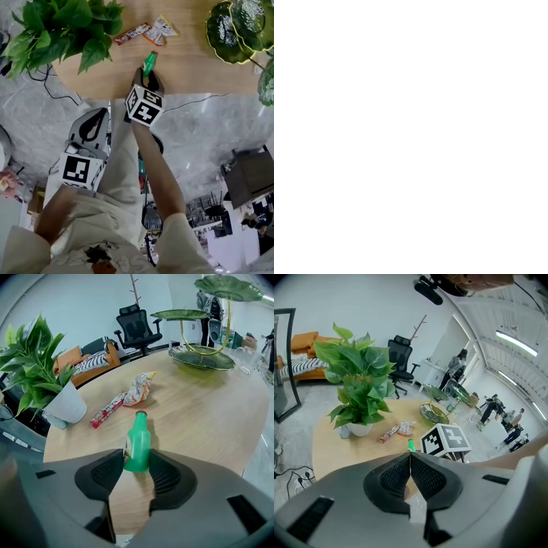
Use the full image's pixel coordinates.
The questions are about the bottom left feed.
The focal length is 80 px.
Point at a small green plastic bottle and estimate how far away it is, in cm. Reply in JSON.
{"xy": [137, 448], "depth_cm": 9.9}
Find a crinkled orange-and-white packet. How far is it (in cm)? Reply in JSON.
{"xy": [138, 391], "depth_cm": 16.4}
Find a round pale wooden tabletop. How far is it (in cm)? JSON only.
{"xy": [207, 403], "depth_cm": 14.4}
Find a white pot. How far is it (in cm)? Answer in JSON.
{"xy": [65, 403], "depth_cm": 15.4}
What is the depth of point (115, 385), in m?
0.265
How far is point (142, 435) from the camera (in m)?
0.105
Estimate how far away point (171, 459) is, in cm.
6.8
